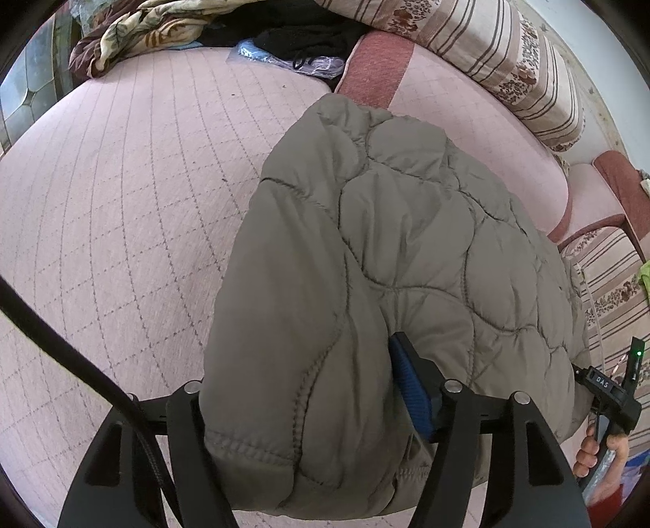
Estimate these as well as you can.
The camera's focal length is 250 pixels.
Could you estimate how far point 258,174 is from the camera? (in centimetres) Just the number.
23.3
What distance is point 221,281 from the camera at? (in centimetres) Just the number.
17.0
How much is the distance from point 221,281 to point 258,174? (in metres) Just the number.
0.122
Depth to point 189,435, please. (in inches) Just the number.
2.0
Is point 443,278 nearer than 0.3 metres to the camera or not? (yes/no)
Yes.
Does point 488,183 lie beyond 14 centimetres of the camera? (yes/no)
Yes.
